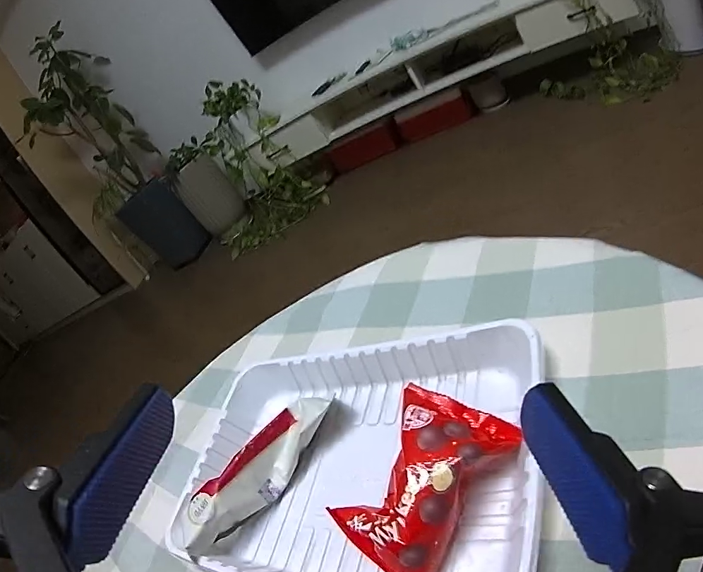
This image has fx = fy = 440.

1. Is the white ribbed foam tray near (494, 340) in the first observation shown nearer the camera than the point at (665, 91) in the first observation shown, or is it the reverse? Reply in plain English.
Between the white ribbed foam tray near (494, 340) in the first observation shown and the point at (665, 91) in the first observation shown, the one closer to the camera is the white ribbed foam tray near (494, 340) in the first observation shown.
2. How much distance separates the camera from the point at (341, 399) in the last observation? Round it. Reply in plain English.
Seen from the camera, the point at (341, 399) in the last observation lies at a depth of 32 cm.
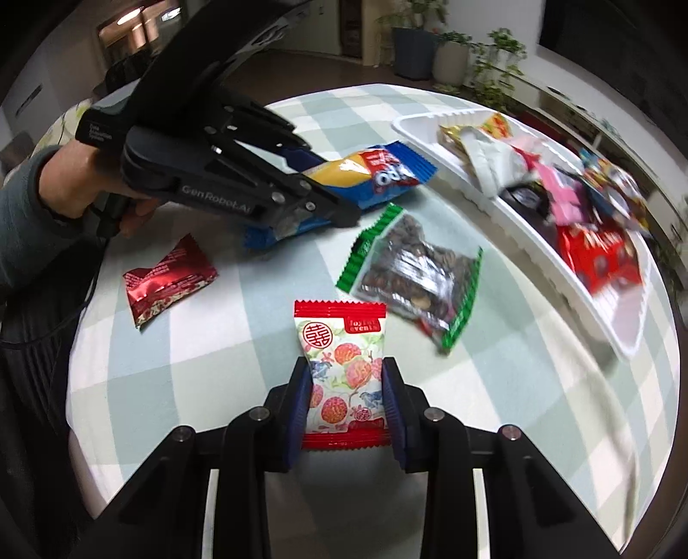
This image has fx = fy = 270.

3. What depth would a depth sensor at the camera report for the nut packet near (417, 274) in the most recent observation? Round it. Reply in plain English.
From where the picture was taken, the nut packet near (417, 274) in the most recent observation is about 12 cm away.
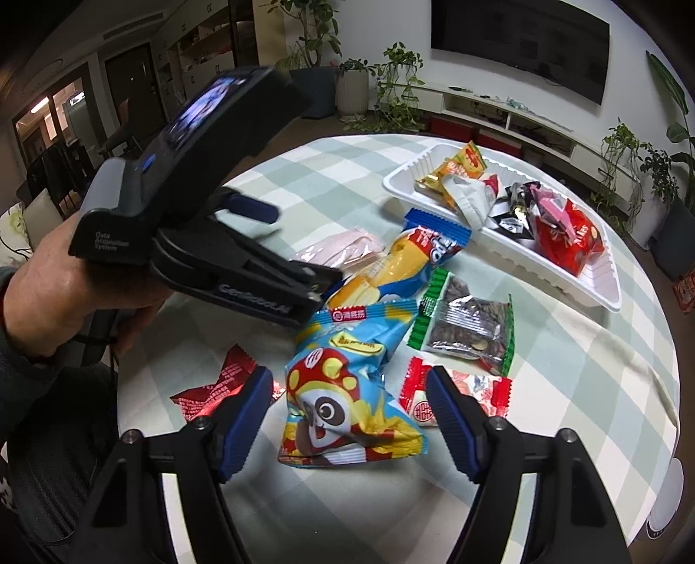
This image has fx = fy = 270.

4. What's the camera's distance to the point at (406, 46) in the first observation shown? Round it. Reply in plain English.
The point at (406, 46) in the first observation shown is at a depth of 150 cm.
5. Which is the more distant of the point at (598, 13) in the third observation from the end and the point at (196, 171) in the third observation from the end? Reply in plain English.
In terms of distance to the camera, between the point at (598, 13) in the third observation from the end and the point at (196, 171) in the third observation from the end the larger belongs to the point at (196, 171) in the third observation from the end.
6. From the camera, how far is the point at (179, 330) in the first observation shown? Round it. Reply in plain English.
The picture puts the point at (179, 330) in the first observation shown at a depth of 176 cm.
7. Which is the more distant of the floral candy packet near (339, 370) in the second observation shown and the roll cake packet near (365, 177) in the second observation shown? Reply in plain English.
Looking at the floral candy packet near (339, 370) in the second observation shown and the roll cake packet near (365, 177) in the second observation shown, the one further back is the roll cake packet.
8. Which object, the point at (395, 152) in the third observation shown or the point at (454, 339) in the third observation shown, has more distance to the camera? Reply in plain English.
Seen from the camera, of the point at (395, 152) in the third observation shown and the point at (454, 339) in the third observation shown the further one is the point at (395, 152) in the third observation shown.
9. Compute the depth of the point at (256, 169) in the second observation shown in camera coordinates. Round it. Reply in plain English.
The camera depth at the point at (256, 169) in the second observation shown is 10 cm.
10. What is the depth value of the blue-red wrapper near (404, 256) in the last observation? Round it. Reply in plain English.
The range from the camera to the blue-red wrapper near (404, 256) in the last observation is 15 cm.
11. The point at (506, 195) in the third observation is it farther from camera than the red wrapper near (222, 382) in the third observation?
yes
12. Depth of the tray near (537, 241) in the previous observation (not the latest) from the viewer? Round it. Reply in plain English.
The estimated depth of the tray near (537, 241) in the previous observation (not the latest) from the camera is 12 cm.
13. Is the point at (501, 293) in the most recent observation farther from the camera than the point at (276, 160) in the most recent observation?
no
